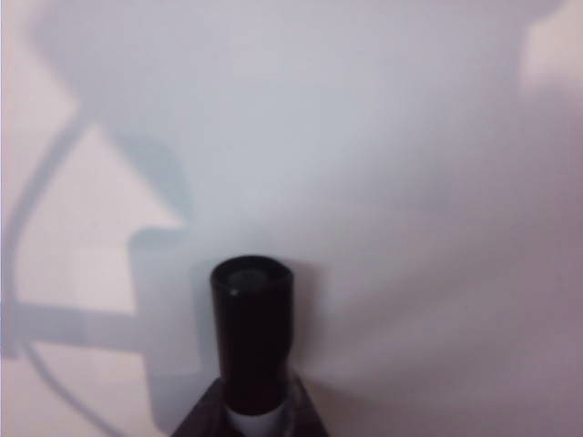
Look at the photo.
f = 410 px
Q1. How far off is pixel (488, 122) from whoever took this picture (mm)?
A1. The depth is 76 mm.

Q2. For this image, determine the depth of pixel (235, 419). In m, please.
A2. The camera is 0.09 m from pixel (235, 419).

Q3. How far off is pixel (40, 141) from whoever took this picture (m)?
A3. Looks like 0.09 m.

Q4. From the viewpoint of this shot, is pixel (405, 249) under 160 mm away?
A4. yep

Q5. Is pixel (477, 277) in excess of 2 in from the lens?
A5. yep

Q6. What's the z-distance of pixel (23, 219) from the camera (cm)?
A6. About 10 cm from the camera.

